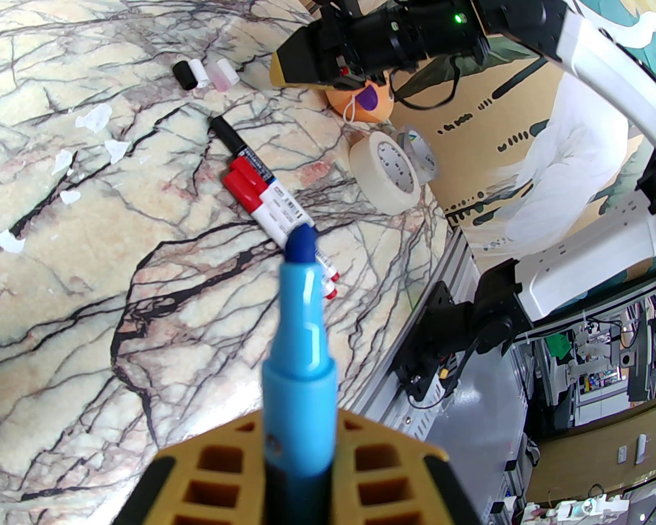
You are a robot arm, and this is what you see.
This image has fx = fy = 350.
**Question:** Camera distance of the light blue pen at (299, 328)?
**Answer:** approx. 0.05 meters

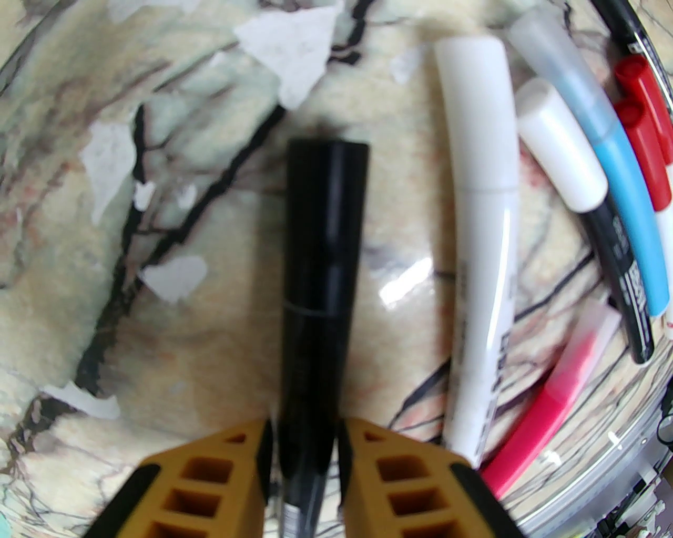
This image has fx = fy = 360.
**Question:** Camera distance of the glossy marble-patterned counter at (405, 283)?
**Answer:** approx. 0.08 meters

